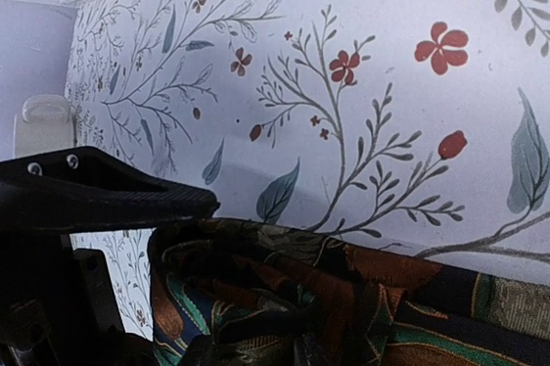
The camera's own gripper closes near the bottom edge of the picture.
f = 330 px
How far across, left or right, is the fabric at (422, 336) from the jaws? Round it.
right by 5 centimeters
